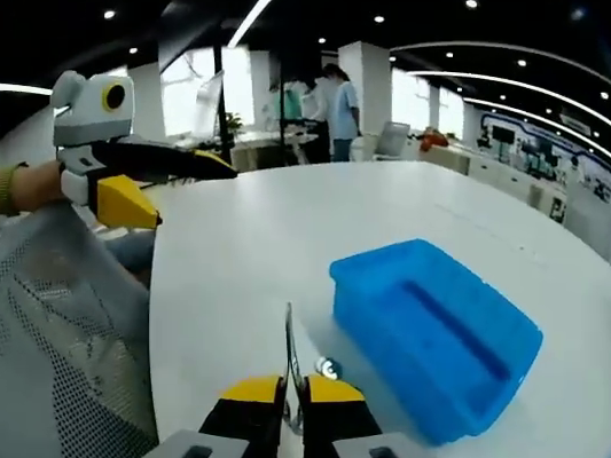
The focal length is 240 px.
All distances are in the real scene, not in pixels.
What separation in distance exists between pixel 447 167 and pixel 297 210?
9.058ft

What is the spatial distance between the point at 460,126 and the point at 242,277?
23.387 feet

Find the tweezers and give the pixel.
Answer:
(288,356)

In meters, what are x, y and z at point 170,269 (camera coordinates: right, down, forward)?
(-0.173, 0.049, 0.273)

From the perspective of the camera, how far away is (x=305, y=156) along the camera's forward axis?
2224mm

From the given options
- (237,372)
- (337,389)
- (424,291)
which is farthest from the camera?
(424,291)

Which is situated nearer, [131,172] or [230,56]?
[131,172]

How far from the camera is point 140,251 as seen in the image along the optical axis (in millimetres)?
775

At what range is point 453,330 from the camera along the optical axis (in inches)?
7.24

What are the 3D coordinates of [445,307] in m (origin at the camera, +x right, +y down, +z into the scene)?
(0.142, 0.074, 0.204)

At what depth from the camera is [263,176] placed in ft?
2.199

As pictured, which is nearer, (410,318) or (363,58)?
(410,318)

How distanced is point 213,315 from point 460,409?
21.4 centimetres

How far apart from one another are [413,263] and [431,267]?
2.1cm

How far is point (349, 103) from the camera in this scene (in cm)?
197.2

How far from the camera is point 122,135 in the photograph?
0.172 metres

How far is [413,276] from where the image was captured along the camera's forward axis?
24.0 cm

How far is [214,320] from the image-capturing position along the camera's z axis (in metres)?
0.203
